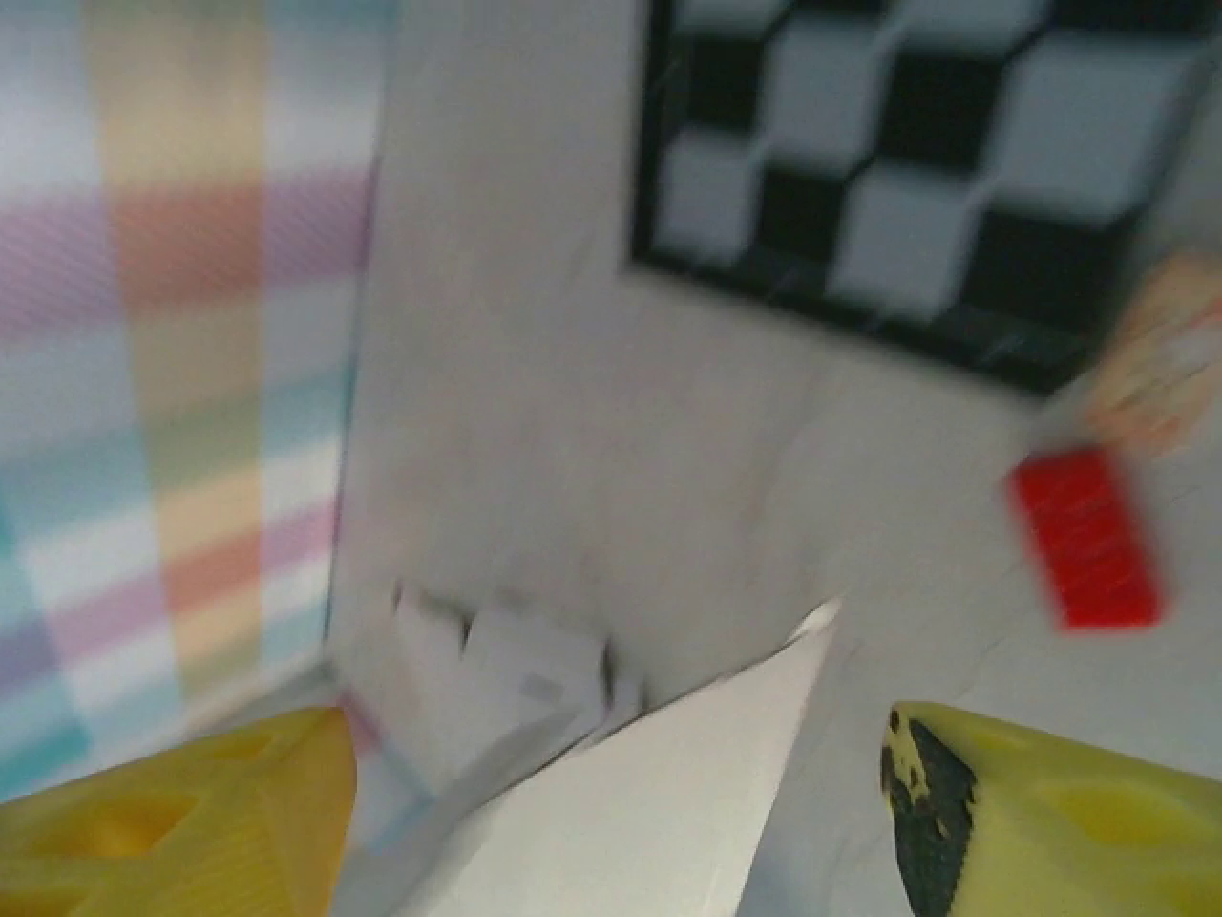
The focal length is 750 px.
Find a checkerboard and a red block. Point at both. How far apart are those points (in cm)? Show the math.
Checkerboard: pixel (917, 155), depth: about 23.6 cm
Red block: pixel (1087, 537), depth: about 26.1 cm
Gap across the image: about 14.2 cm
Depth gap = 26.1 - 23.6 = 2.5 cm
Total distance = sqrt(gap across the image^2 + depth gap^2) = sqrt(14.2^2 + 2.5^2) = 14.4 cm
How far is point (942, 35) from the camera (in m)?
0.220
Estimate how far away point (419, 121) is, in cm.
45.7
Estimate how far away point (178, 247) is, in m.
0.451
